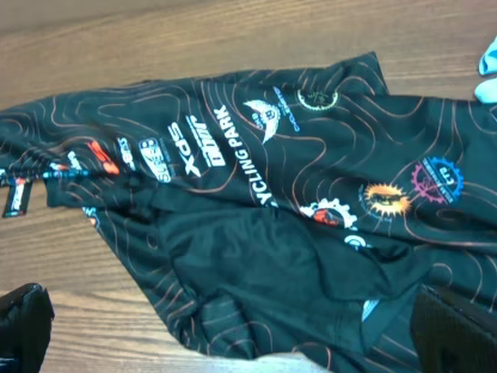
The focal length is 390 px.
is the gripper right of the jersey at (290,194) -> No.
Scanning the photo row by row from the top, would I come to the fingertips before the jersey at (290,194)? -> No.
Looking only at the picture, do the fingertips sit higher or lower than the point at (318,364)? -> Higher.
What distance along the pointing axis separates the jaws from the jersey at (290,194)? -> 248 millimetres.
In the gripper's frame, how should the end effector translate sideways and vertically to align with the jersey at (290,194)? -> Right: 55 millimetres, then down: 106 millimetres.
